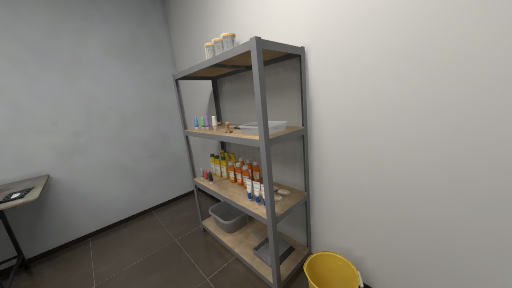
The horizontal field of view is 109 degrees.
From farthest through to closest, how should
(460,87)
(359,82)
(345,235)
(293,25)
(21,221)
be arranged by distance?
(21,221) > (345,235) > (293,25) > (359,82) > (460,87)

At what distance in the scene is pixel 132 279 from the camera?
1.401 metres

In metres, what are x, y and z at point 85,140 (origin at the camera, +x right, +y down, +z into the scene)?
(-1.692, -0.035, 1.832)

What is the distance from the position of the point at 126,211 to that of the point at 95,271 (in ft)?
2.314

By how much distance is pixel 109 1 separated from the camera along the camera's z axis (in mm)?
1851

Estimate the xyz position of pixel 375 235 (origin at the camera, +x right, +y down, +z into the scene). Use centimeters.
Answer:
(67.3, 51.5, 103.9)

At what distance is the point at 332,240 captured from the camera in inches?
49.39

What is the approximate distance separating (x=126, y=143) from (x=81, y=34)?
1094 millimetres

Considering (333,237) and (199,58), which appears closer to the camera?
(333,237)

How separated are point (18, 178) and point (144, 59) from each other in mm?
1557

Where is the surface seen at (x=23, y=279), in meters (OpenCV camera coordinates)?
(-1.889, 1.101, 1.500)

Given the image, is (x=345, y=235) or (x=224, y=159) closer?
(x=345, y=235)

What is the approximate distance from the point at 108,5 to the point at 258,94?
2.121 metres

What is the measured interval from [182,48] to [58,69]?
112.7 centimetres

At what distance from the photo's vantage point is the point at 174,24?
213.9 cm

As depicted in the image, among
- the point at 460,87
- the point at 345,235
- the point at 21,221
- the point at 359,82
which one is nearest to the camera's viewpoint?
the point at 460,87

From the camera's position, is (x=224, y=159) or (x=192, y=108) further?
(x=192, y=108)

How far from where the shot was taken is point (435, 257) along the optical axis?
0.863m

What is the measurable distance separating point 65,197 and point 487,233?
294.0 centimetres

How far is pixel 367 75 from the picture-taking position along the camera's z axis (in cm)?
89.2

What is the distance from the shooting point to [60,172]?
173.5 cm

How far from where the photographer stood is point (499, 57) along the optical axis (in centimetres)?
61.3

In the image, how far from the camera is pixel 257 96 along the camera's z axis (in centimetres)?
88.0
